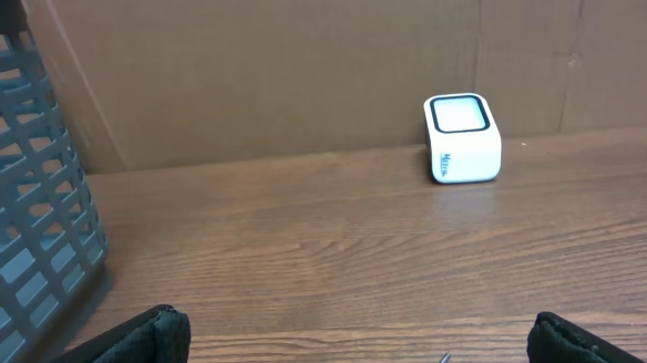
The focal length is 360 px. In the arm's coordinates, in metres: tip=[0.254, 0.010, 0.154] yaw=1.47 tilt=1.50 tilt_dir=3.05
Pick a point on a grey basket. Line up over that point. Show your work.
Grey basket: at (52, 238)
Spot straight below the gripper: below the picture
Offset right in the picture: about -0.258 m
Offset up in the picture: about 0.170 m
Picture right, in the arm's axes = (cos(yaw), sin(yaw)) = (cos(1.47), sin(1.47)) = (0.101, 0.995)
Picture up, in the arm's axes = (-sin(yaw), cos(yaw)) = (-0.995, 0.101)
Move = offset right * picture right + offset up * picture up = -0.258 * (0.101, 0.995) + 0.170 * (-0.995, 0.101) = (-0.195, -0.240) m
Target = tip + move = (0.254, 0.010) + (-0.195, -0.240) = (0.059, -0.230) m
Distance to move = sqrt((-0.195)^2 + (-0.240)^2) = 0.309 m
Lined up before the move (within 0.02 m)? 0.309 >= 0.02, so no
